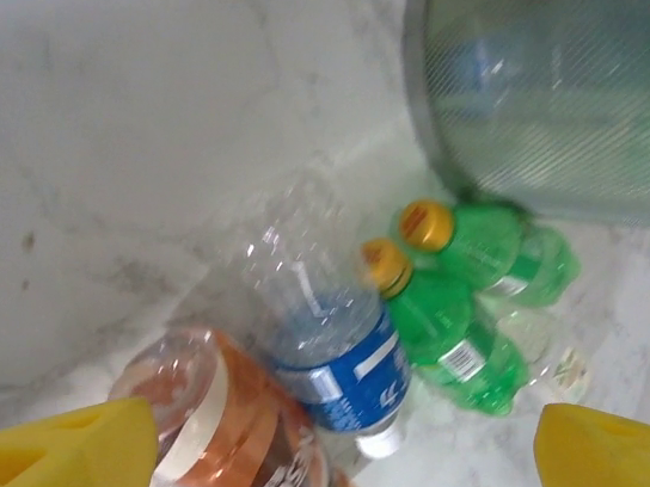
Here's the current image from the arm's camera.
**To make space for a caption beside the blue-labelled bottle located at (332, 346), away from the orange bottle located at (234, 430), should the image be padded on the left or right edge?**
Right

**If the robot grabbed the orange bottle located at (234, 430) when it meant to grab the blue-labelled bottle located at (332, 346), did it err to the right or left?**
Left

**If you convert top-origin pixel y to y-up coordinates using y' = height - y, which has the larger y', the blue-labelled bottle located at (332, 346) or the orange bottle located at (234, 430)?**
The blue-labelled bottle

